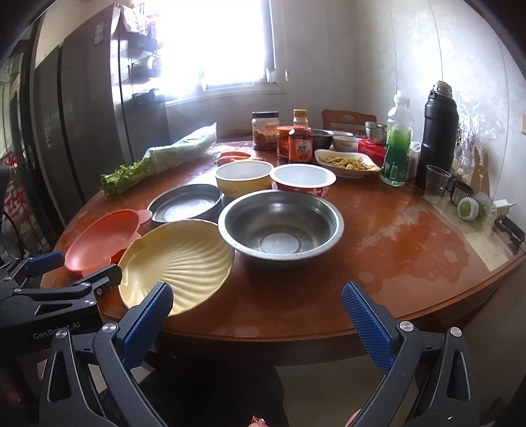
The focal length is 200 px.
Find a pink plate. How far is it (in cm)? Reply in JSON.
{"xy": [99, 240], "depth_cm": 27.2}
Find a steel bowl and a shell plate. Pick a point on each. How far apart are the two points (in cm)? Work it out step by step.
Steel bowl: at (281, 223), depth: about 29.3 cm
Shell plate: at (178, 263), depth: about 23.1 cm
Difference in the image plane: about 14.0 cm
Depth difference = 29.3 - 23.1 = 6.2 cm
Straight-line distance = sqrt(difference in the image plane^2 + depth difference^2) = sqrt(14.0^2 + 6.2^2) = 15.3 cm
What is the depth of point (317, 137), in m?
0.603
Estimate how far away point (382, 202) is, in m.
0.348
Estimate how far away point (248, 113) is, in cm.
136.8
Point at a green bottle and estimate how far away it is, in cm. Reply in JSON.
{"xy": [398, 141], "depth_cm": 35.6}
